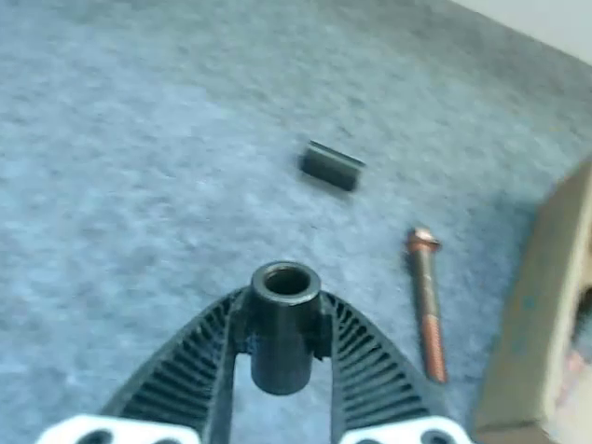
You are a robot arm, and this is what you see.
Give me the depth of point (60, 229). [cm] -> 20.6 centimeters from the camera.
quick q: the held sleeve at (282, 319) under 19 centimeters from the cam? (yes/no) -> yes
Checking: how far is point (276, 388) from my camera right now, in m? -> Around 0.121 meters.
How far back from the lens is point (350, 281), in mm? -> Roughly 214 millimeters.
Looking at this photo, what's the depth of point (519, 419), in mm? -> Roughly 150 millimeters from the viewpoint.
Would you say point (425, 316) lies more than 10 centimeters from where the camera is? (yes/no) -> yes
